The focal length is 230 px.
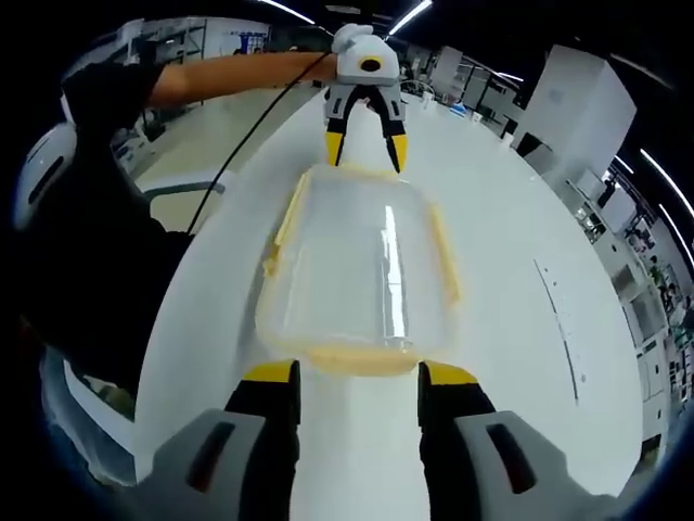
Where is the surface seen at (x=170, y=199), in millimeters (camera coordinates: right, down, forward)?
(-1482, -521, 1296)

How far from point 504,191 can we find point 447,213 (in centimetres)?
32.8

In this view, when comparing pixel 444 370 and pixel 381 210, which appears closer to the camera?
pixel 444 370

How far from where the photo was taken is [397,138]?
245 millimetres

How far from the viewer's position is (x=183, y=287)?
0.643ft

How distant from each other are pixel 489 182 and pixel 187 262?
0.691m

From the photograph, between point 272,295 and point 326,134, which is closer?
point 272,295

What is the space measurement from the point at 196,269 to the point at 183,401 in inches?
5.67

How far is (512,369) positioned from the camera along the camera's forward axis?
214 mm

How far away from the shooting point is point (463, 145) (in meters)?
0.715

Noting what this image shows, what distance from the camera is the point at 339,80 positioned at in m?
0.223

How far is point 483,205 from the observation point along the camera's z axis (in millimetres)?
435

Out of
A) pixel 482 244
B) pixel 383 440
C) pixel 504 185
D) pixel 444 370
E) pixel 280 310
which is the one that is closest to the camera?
pixel 444 370

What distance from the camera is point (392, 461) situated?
141 millimetres

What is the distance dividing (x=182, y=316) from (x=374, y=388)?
0.658 feet

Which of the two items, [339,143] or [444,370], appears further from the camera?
[339,143]

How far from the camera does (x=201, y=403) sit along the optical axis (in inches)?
5.36

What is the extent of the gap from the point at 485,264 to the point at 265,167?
1.309 feet

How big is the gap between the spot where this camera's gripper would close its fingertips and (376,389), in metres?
0.078

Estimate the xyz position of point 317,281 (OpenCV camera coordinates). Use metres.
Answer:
(-0.044, 0.017, 0.240)

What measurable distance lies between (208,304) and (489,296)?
0.341 metres

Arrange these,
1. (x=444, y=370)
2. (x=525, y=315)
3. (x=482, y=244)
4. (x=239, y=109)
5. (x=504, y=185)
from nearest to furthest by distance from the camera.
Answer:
(x=444, y=370) → (x=525, y=315) → (x=482, y=244) → (x=504, y=185) → (x=239, y=109)

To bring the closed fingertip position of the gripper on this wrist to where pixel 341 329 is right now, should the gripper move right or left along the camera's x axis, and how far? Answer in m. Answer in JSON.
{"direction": "left", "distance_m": 0.029}

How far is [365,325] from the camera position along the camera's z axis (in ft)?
0.724

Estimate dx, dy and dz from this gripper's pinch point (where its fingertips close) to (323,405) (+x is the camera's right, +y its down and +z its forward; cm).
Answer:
(-4.1, 6.2, 3.8)

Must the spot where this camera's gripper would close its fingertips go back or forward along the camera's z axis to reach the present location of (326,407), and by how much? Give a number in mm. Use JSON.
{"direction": "forward", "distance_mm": 37}

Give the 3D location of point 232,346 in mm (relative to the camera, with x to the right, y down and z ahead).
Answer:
(-115, 74, 177)
